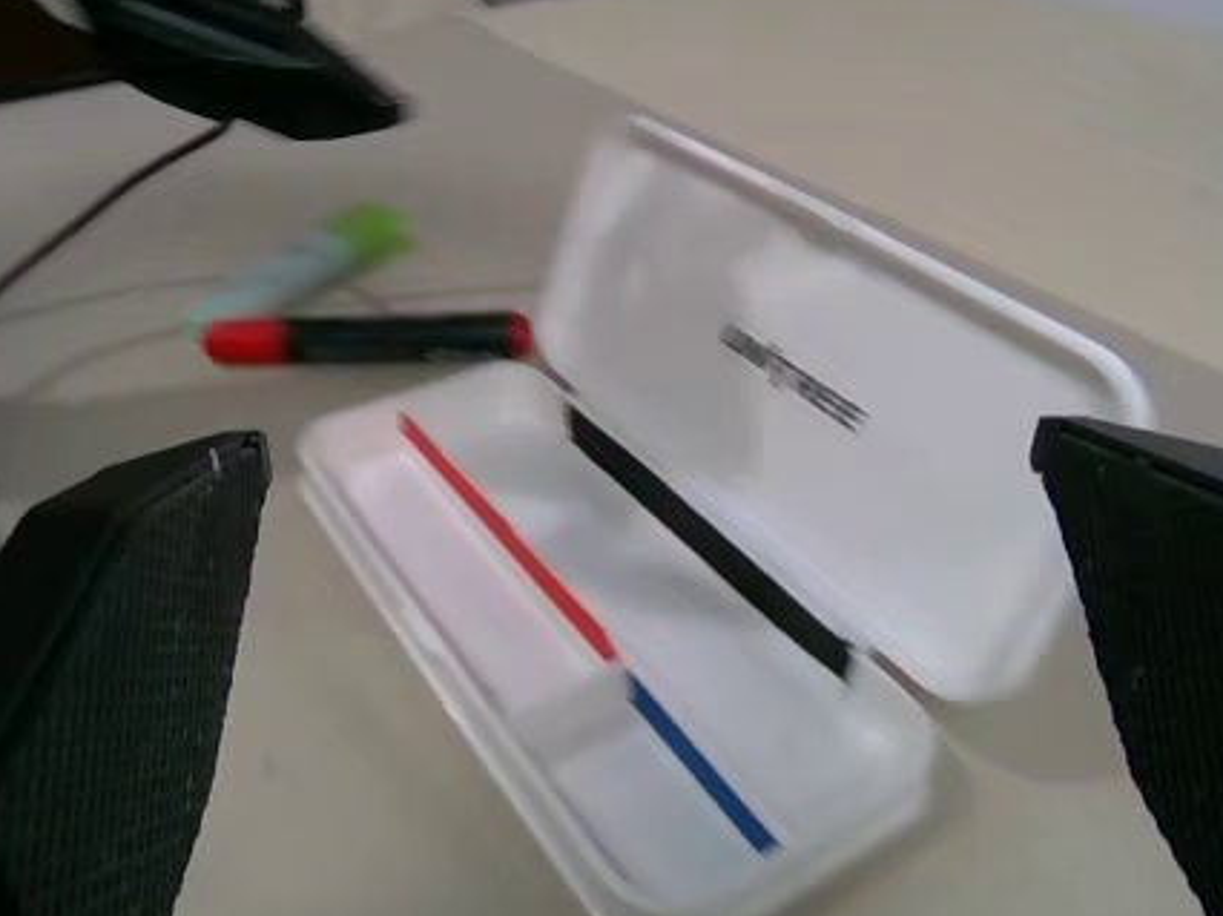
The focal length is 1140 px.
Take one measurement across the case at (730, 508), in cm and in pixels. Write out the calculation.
Real size ≈ 16.1 cm
Edges: (480, 756), (966, 275)
Size in pixels = √((966 - 480)² + (756 - 275)²) = 684 px
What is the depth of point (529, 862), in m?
0.244
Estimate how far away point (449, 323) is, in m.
0.420
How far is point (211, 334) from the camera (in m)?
0.422
